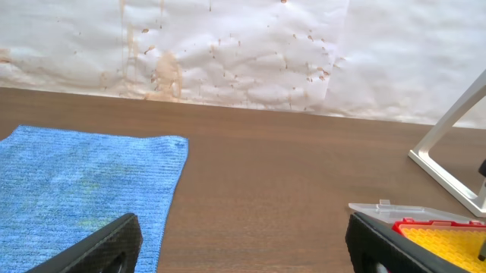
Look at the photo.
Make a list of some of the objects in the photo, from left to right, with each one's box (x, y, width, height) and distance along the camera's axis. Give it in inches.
- blue cloth: [0, 126, 188, 146], 12.6 in
- clear plastic lid: [349, 199, 129, 25], 13.6 in
- red and yellow tray: [393, 218, 93, 54], 10.2 in
- white metal stand: [409, 71, 77, 146], 15.1 in

